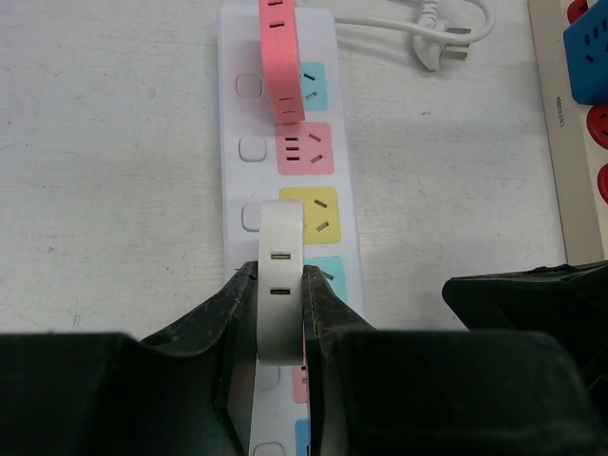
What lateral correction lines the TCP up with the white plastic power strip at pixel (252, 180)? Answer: From here, 2.1cm to the left.
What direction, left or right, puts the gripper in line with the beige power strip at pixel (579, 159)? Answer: Confirmed: right.
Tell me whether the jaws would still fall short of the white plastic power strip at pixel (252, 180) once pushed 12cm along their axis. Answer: no
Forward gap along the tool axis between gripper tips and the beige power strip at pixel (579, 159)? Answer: Approx. 12.4cm.
